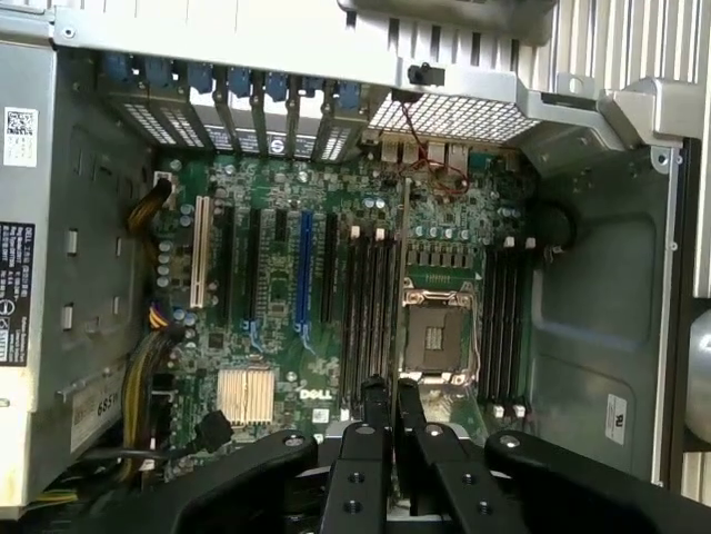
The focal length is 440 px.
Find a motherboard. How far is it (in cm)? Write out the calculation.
Pixel: (312, 278)
Opposite edges: (152, 301), (483, 296)
Size in pixels = sqrt((483 - 152)**2 + (301 - 296)**2) = 331 px
Physical size ~ 27.2 cm
Distance = focal length * physical size / size in pixels = 440 * 27.2 / 331 = 36.2 cm
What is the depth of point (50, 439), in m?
0.214
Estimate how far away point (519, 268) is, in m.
0.392
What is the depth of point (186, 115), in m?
0.265
